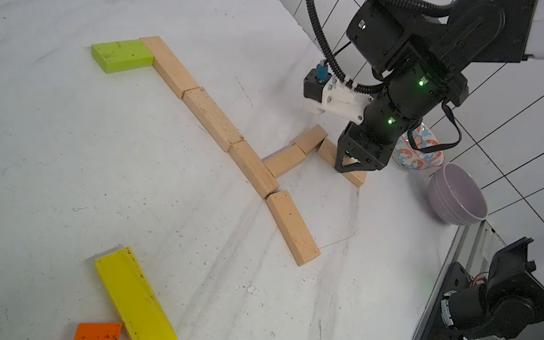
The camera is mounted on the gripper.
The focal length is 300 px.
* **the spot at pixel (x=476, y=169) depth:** 24 inches
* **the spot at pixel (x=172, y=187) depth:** 13 inches
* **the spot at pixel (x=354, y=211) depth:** 18 inches
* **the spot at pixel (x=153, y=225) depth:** 12 inches
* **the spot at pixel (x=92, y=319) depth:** 9 inches
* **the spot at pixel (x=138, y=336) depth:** 9 inches
